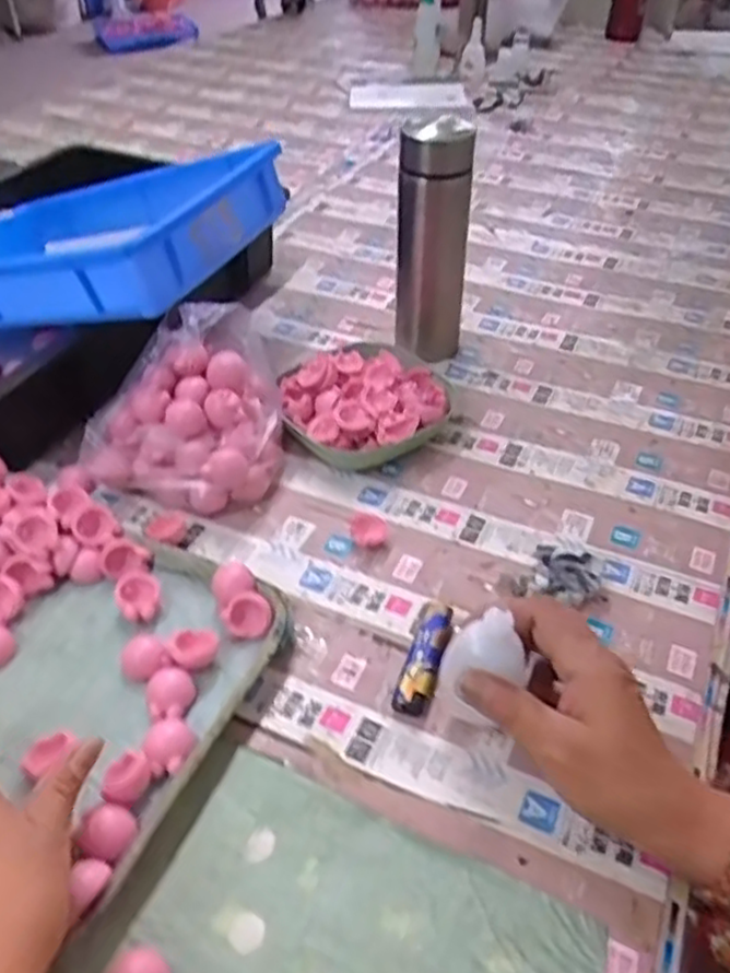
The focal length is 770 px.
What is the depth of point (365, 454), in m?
0.65
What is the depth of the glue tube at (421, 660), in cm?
49.7
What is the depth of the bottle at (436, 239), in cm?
69.2
